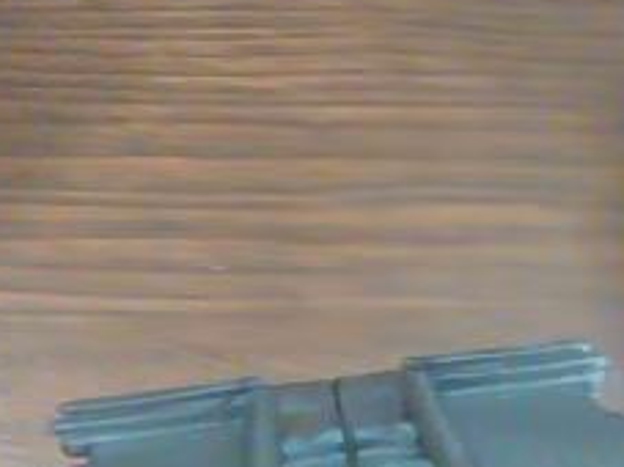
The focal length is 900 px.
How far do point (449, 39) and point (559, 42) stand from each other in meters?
0.025

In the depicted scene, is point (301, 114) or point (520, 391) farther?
point (301, 114)

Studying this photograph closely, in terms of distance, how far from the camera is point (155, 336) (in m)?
0.203

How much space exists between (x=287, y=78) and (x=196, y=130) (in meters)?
0.023

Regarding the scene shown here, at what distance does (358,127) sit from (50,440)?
0.100 m

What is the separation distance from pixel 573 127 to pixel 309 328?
75 mm

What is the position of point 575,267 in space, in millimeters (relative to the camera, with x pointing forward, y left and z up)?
(203, -61, -8)

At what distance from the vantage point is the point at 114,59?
19.2 centimetres

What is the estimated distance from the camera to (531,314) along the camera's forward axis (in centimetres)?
20.4

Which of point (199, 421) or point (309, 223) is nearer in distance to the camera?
point (199, 421)

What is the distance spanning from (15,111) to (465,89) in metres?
0.097

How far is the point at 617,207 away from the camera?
7.91 inches

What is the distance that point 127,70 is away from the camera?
7.58 inches

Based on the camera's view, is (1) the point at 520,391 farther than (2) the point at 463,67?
No

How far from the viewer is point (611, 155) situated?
19.9 cm

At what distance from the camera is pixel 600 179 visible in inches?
7.86

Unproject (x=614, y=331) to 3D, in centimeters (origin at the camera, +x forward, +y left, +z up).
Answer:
(20.6, -7.1, -2.3)

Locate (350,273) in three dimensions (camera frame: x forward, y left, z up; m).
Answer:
(0.202, -0.009, -0.009)

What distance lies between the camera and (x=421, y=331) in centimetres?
20.4

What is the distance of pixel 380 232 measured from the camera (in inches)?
7.89

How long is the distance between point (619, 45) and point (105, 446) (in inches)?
5.99
